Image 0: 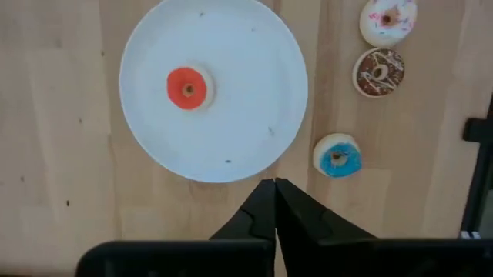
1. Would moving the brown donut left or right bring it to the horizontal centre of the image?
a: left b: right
a
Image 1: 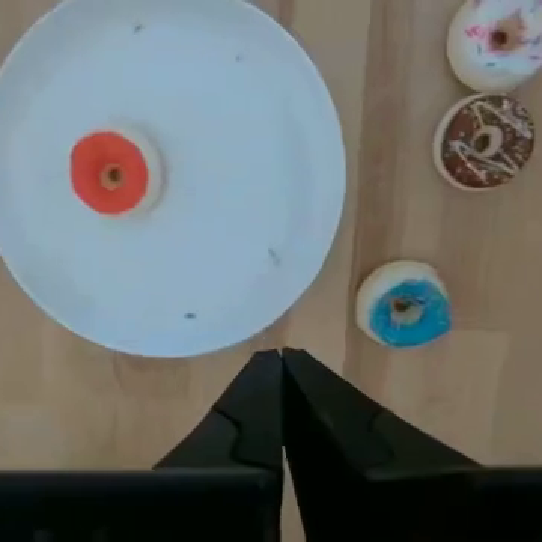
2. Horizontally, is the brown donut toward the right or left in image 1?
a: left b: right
b
